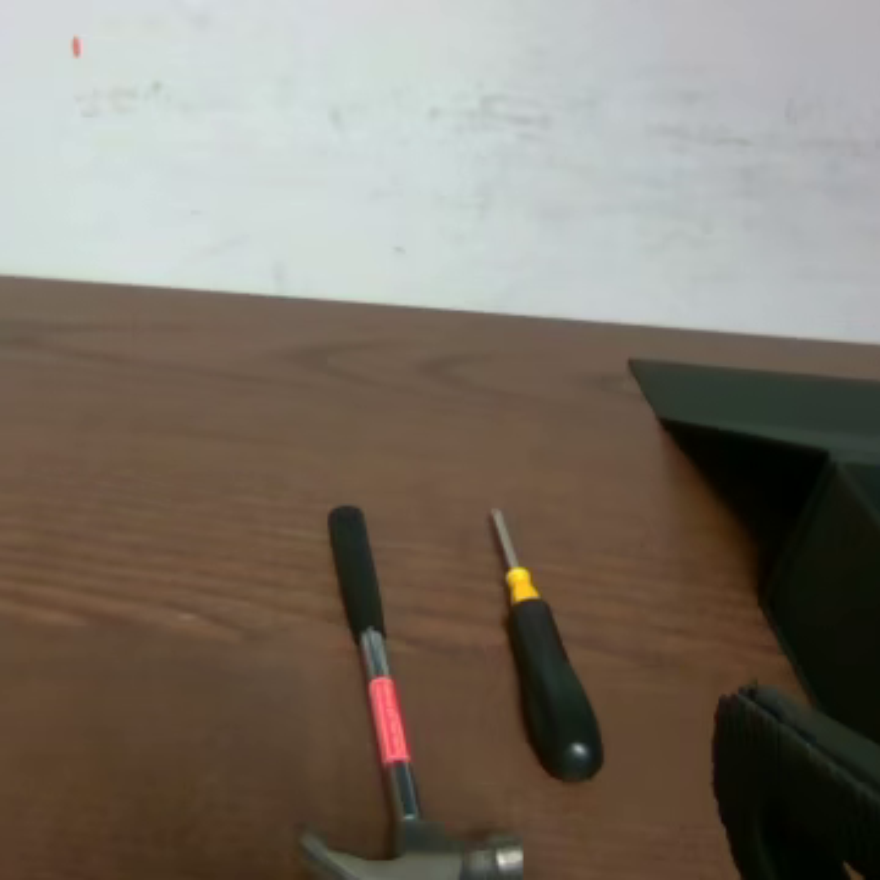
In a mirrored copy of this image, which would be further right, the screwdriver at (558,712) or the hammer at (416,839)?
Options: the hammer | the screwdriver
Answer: the hammer
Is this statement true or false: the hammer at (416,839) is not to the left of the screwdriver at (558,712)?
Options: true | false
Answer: false
